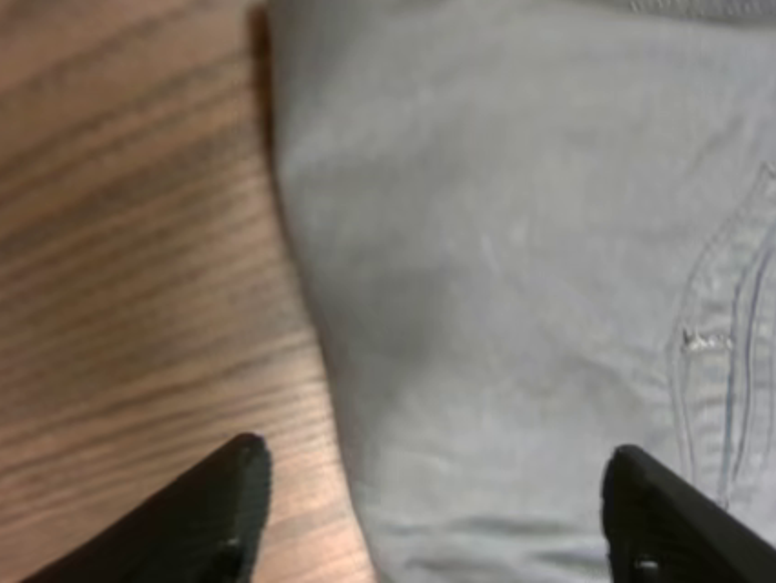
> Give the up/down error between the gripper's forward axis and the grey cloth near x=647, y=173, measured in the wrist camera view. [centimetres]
0.7 up
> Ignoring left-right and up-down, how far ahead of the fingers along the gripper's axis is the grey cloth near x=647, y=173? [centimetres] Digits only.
13.0
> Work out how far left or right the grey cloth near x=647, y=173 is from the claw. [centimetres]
7.3 right
